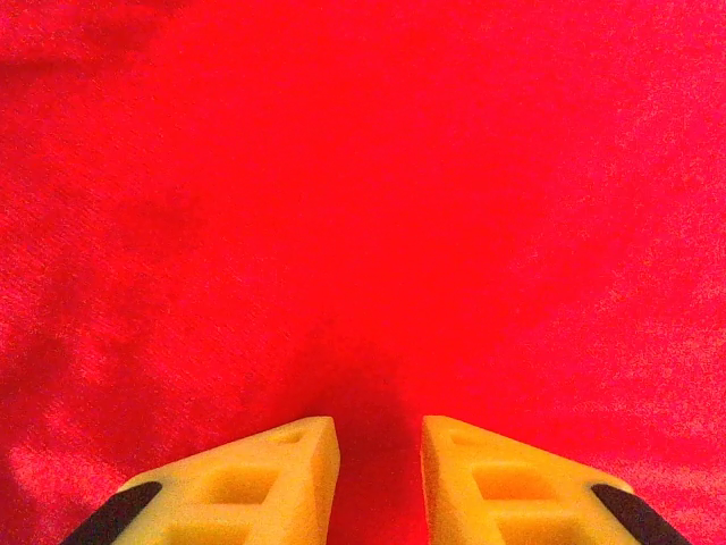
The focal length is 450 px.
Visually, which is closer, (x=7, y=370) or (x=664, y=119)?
(x=7, y=370)

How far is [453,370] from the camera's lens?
0.314 feet

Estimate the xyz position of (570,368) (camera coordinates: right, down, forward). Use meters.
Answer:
(0.045, 0.021, 0.099)

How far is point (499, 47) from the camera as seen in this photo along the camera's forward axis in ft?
0.291

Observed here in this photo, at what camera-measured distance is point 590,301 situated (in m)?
0.099

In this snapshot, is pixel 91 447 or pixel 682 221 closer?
pixel 91 447

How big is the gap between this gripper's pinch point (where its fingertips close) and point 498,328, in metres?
0.036

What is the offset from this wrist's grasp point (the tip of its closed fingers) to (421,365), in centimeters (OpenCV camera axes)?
(1.0, -1.6, 0.2)

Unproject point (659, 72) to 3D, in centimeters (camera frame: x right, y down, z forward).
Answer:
(6.2, -4.3, 9.3)

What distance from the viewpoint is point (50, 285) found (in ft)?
0.250

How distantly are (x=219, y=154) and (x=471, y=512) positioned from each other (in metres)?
0.075

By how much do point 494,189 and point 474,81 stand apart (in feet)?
0.073

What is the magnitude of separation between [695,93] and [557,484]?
88 millimetres

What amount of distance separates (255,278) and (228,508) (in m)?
0.043

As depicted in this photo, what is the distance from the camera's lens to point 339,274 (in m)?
0.092

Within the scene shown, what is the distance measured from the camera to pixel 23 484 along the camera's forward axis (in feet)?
0.250

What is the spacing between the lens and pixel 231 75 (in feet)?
0.278

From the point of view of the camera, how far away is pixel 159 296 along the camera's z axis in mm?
83

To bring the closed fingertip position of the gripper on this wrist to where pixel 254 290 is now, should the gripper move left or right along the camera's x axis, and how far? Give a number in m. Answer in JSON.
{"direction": "left", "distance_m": 0.024}

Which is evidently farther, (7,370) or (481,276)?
(481,276)

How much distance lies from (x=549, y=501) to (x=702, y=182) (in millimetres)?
83

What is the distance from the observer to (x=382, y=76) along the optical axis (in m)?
0.089

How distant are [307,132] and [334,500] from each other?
74 millimetres

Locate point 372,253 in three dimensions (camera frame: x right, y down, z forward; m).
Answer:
(0.001, -0.004, 0.093)
